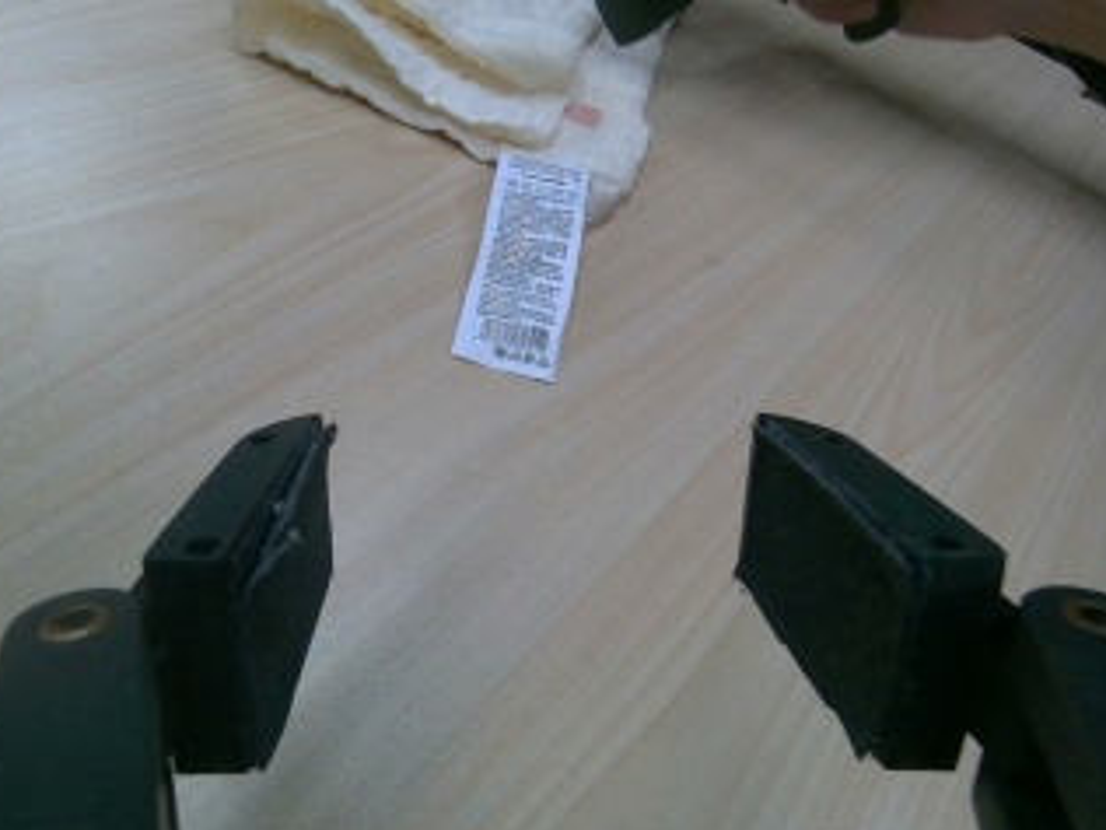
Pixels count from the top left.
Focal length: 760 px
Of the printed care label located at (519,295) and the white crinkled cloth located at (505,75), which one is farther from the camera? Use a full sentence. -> Between the white crinkled cloth located at (505,75) and the printed care label located at (519,295), the one lying at greater depth is the white crinkled cloth.
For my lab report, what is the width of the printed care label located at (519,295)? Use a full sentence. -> The width across the printed care label located at (519,295) works out to 2.7 cm.
